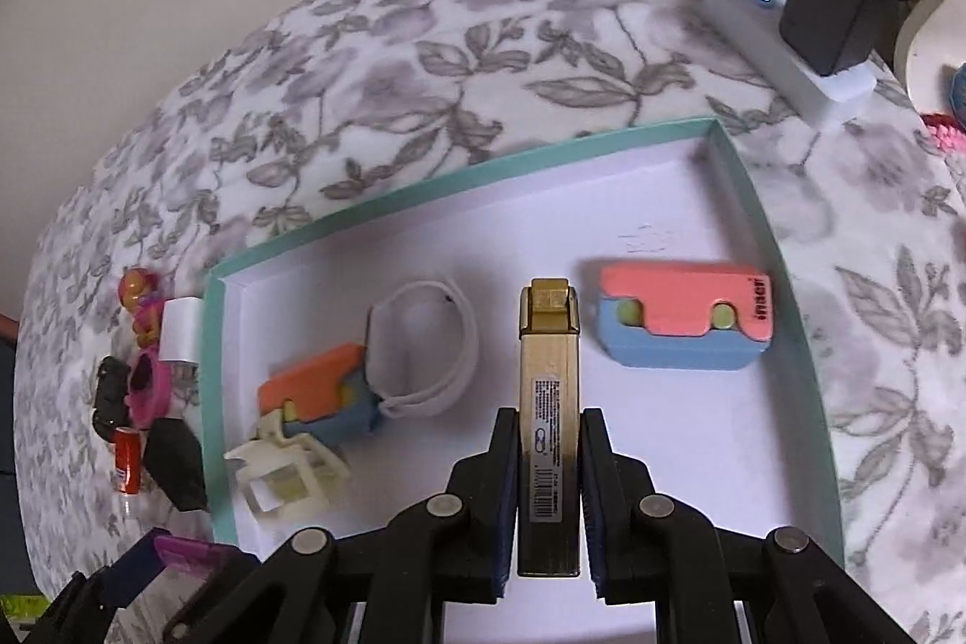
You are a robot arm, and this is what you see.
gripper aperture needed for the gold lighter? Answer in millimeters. Approx. 14 mm.
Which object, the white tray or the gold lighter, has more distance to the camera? The white tray.
